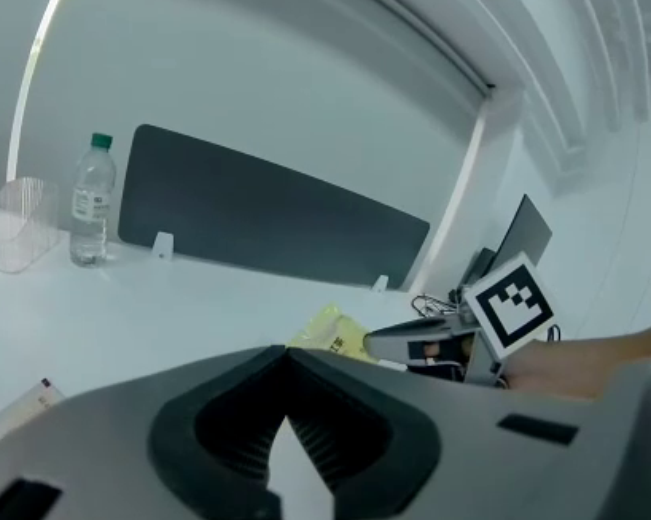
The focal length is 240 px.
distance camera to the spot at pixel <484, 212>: 1.01 meters
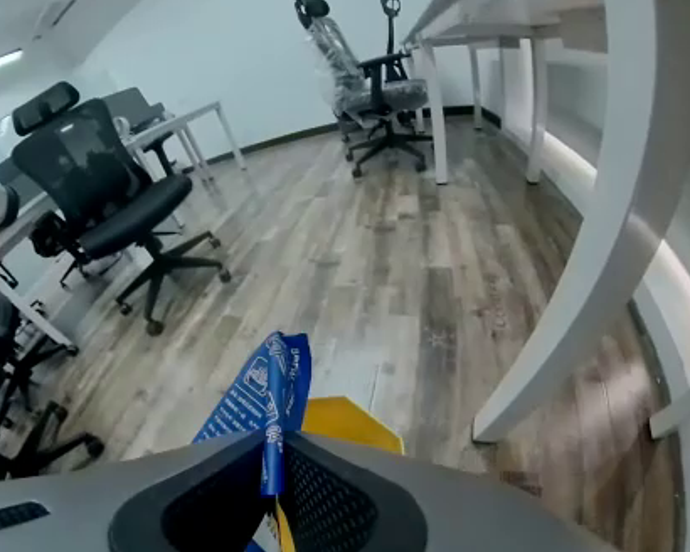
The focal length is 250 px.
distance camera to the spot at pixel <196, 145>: 2.56 meters
